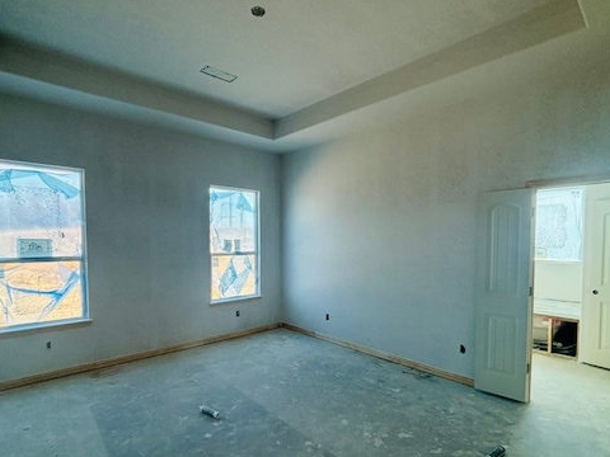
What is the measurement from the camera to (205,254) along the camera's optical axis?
5.25 metres

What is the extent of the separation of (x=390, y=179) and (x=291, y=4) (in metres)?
2.40

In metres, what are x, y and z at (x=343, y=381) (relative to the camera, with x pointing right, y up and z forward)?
(0.43, -1.72, 3.72)

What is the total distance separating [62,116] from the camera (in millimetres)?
4130

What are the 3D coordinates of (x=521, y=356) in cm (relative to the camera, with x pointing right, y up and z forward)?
(209, -124, 322)

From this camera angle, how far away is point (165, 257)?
16.0ft

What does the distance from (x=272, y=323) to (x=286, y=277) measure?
849 millimetres

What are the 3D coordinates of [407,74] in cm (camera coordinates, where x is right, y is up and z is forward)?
(103, 153, 362)

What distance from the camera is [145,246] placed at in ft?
15.3

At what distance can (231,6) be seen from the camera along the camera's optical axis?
2793 mm

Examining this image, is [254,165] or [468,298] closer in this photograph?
[468,298]

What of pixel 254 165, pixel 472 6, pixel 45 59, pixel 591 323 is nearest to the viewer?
pixel 472 6

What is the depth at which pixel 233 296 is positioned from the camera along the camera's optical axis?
5.62m

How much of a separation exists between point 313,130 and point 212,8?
7.44 ft

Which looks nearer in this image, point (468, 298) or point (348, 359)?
point (468, 298)

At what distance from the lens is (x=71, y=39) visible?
10.7 feet

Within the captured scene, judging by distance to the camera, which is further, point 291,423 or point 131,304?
point 131,304

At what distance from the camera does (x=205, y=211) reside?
5270 millimetres

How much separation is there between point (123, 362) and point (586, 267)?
595 cm

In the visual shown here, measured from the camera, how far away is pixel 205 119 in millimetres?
4623

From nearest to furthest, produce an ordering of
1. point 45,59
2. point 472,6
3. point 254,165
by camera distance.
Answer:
1. point 472,6
2. point 45,59
3. point 254,165

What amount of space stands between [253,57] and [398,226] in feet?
8.27

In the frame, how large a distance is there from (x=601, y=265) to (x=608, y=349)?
1.00 m
